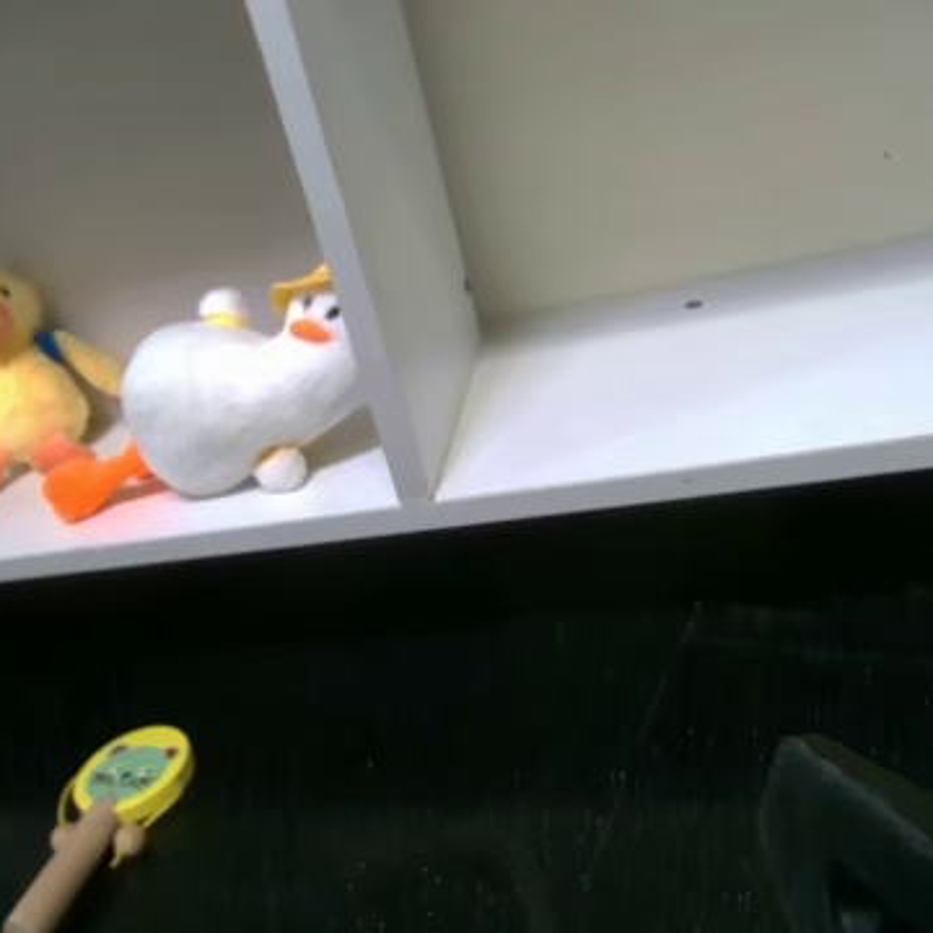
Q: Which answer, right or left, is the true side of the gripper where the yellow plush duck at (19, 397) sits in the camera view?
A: Left
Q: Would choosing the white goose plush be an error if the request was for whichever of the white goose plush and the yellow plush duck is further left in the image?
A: Yes
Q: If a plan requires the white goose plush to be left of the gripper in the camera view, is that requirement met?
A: Yes
